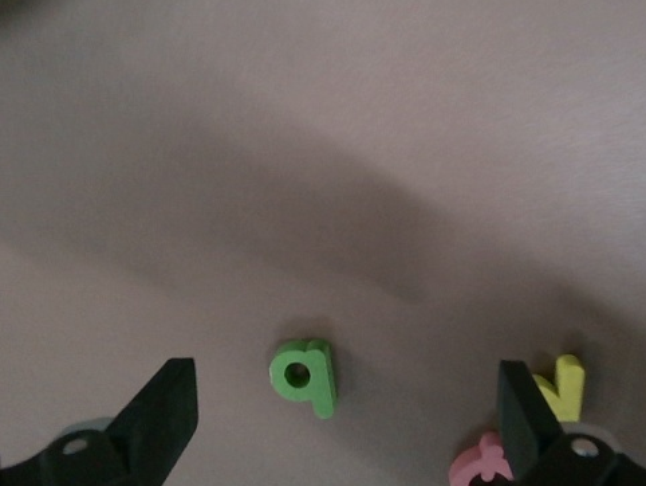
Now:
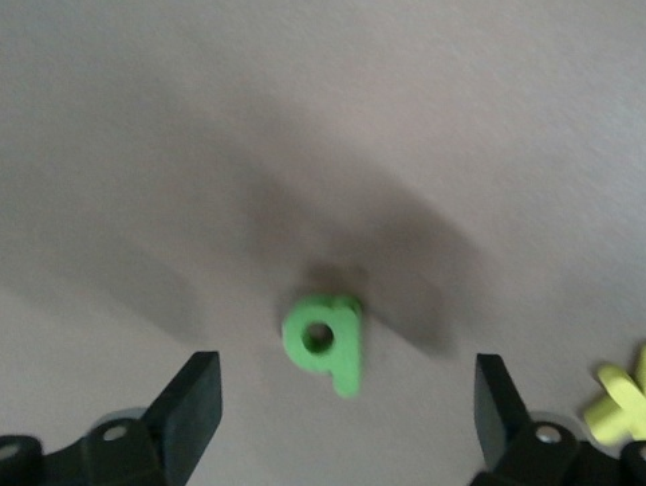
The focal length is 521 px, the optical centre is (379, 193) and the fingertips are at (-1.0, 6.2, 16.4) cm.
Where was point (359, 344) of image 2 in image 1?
[331, 377]
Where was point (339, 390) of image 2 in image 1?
[319, 414]
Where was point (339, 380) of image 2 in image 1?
[318, 406]
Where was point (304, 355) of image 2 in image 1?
[288, 388]
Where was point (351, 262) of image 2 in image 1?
[319, 314]
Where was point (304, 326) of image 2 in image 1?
[286, 367]
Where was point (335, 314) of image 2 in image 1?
[309, 355]
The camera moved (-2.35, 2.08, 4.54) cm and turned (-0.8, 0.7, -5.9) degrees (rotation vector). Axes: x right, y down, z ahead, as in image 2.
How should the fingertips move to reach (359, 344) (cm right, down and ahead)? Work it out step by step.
In image 1: (331, 377)
Lens distortion: small
Without the rotation = (331, 377) rotated by (0.8, -0.7, 5.9) degrees = (307, 363)
Shift in x = 307 − 359 = -52 px
Pixels from centre = 307 − 379 = -72 px
Depth = (focal length × move right − pixels from centre × move ahead) / shift = (521 × (-2.35) − (-72) × 4.54) / (-52) = (-1224.35 − (-326.88)) / (-52) = -897.47 / (-52) = 17.3 cm
Right of the camera = (x − centre x) × depth / focal length = (359 − 379) × 17.3 / 521 = -0.7 cm
Down from the camera = (y − centre y) × depth / focal length = (344 − 193) × 17.3 / 521 = 5.0 cm
From the fingertips = (right, down, depth) − fingertips = (-0.7, 5.0, 17.3) − (-1.0, 6.2, 16.4) = (0.3, -1.2, 0.9) cm
Between the fingers? maybe
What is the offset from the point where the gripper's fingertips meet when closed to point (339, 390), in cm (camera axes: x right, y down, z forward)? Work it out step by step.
In image 1: (319, 414)
Lens distortion: small
Without the rotation = (319, 414) rotated by (0.8, -0.7, 5.9) degrees = (291, 398)
Shift in x = 291 − 339 = -48 px
Pixels from centre = 291 − 379 = -88 px
Depth = (focal length × move right − pixels from centre × move ahead) / shift = (521 × (-2.35) − (-88) × 4.54) / (-48) = (-1224.35 − (-399.52)) / (-48) = -824.83 / (-48) = 17.2 cm
Right of the camera = (x − centre x) × depth / focal length = (339 − 379) × 17.2 / 521 = -1.3 cm
Down from the camera = (y − centre y) × depth / focal length = (390 − 193) × 17.2 / 521 = 6.5 cm
From the fingertips = (right, down, depth) − fingertips = (-1.3, 6.5, 17.2) − (-1.0, 6.2, 16.4) = (-0.3, 0.3, 0.8) cm
Between the fingers? maybe
